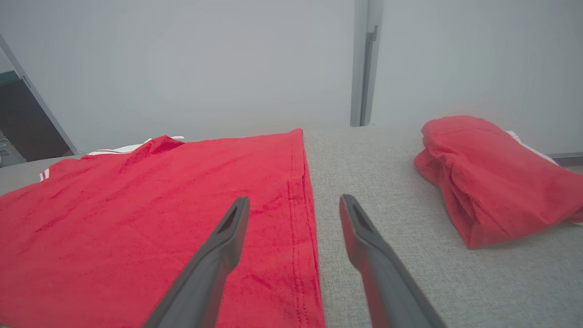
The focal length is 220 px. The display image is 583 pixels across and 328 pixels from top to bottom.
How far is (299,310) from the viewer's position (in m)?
0.15

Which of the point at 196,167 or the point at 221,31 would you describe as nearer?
the point at 196,167

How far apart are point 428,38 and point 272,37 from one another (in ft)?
1.30

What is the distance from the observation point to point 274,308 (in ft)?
0.52

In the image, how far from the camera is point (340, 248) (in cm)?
19.6

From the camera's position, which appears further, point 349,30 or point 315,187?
point 349,30

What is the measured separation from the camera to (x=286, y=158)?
1.043ft

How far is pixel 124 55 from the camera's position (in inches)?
23.17

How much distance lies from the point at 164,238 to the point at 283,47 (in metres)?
0.55

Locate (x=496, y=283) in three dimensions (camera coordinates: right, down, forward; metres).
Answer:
(0.154, 0.076, 0.163)

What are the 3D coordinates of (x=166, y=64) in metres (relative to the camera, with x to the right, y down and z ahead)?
(-0.337, -0.319, 0.600)

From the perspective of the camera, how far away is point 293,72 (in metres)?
0.61

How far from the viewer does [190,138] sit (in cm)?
71.1

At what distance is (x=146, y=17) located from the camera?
0.54 metres

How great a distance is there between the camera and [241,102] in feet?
2.14

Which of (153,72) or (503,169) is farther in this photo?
(153,72)

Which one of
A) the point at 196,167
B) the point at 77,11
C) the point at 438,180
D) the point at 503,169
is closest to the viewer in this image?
the point at 503,169

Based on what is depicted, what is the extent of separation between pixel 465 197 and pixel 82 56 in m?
0.90

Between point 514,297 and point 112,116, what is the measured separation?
933mm

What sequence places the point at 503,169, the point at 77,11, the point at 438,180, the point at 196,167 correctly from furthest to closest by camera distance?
the point at 77,11
the point at 196,167
the point at 438,180
the point at 503,169

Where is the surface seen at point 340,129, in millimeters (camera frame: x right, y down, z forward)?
(88, -95, 403)

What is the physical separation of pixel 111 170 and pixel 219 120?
1.312 feet

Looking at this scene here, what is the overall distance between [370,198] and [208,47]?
22.88 inches
